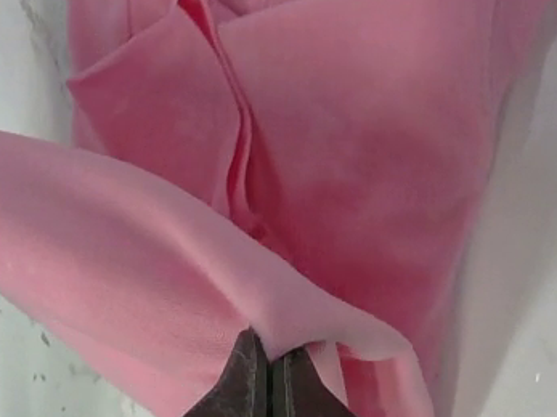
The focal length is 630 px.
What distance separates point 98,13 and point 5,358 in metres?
0.284

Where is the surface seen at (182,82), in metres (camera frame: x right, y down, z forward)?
(-0.042, -0.054, 0.278)

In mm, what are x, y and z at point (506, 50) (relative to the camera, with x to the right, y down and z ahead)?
(72, -50, 202)

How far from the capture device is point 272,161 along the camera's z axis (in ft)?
0.848

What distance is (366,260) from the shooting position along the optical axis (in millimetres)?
244

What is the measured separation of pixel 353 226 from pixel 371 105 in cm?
4.7

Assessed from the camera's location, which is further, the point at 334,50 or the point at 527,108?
the point at 334,50

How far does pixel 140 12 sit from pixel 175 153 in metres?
0.066

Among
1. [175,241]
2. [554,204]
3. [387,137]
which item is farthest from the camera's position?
[387,137]

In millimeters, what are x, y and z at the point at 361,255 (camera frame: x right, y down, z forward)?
(32, 19, 244)

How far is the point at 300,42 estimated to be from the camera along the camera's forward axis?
0.791ft

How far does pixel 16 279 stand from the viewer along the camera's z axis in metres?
0.194

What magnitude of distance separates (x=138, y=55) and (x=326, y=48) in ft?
0.314

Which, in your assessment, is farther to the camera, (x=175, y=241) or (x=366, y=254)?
(x=366, y=254)

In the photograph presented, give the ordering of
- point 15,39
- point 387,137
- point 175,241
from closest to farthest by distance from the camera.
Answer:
point 175,241 < point 387,137 < point 15,39

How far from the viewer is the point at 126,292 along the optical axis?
173mm

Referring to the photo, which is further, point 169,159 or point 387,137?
point 169,159

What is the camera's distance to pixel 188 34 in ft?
0.884

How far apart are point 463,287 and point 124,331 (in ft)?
0.409

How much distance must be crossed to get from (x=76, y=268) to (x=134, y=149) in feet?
0.397

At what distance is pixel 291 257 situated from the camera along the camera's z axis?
26.3 cm

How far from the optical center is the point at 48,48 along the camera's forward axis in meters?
0.354

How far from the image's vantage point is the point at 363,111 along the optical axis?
232mm
